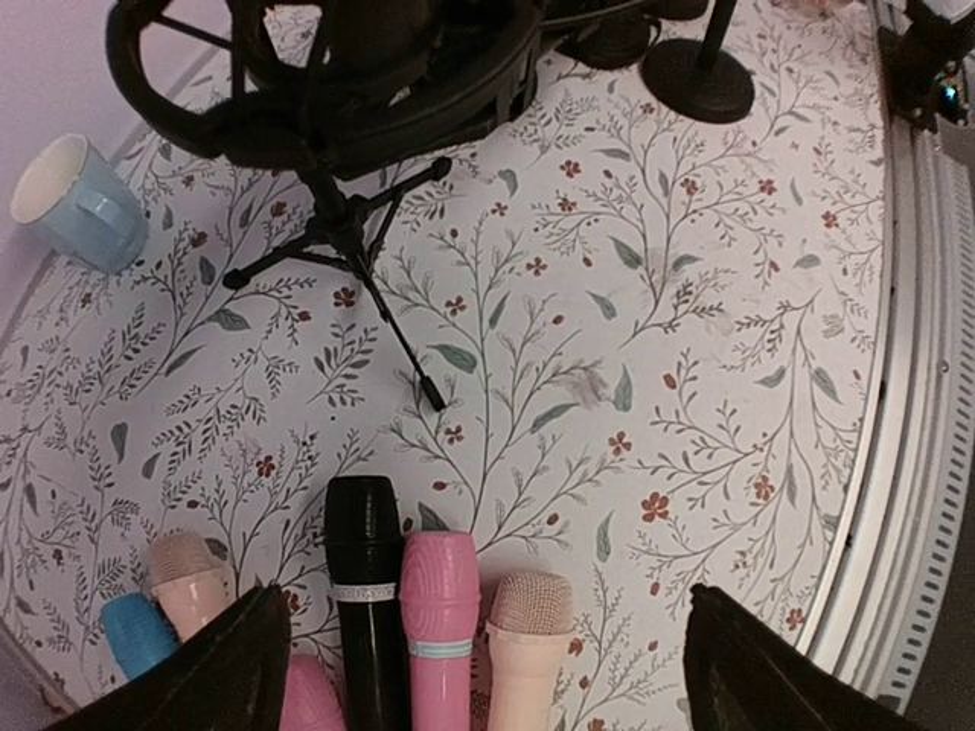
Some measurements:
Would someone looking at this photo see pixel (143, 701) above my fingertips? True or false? False.
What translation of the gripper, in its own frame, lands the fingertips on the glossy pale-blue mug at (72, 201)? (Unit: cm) Move the gripper 29.1 centimeters to the left, 6.8 centimeters up and 23.4 centimeters forward.
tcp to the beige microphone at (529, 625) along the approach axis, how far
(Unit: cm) About 9.7 centimeters, forward only.
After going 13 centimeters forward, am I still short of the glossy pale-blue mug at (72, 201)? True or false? True.
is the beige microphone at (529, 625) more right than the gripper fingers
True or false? True.
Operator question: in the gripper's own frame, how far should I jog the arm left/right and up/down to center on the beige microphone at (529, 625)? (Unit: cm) The alignment correction needed for the beige microphone at (529, 625) in the end effector's frame is 2.3 centimeters to the right and 13.9 centimeters down.
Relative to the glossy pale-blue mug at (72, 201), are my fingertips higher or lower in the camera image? The fingertips are lower in the camera image.
